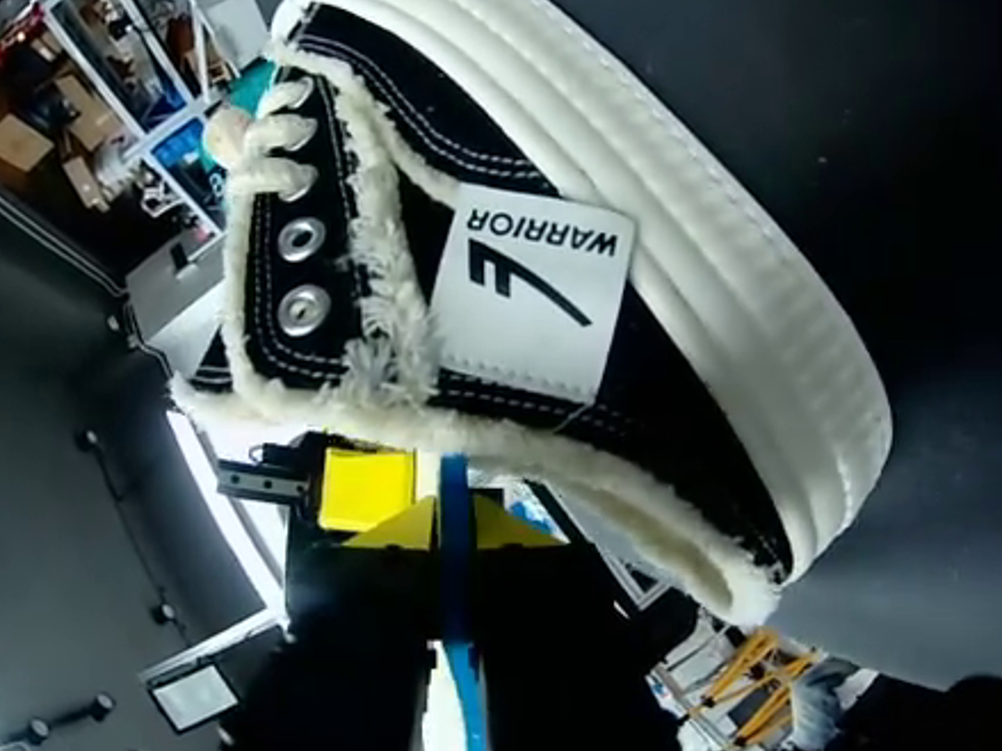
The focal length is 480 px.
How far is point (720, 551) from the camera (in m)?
0.074
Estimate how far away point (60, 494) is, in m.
2.199
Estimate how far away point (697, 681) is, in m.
2.185
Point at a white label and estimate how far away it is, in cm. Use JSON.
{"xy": [532, 268], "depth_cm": 8.5}
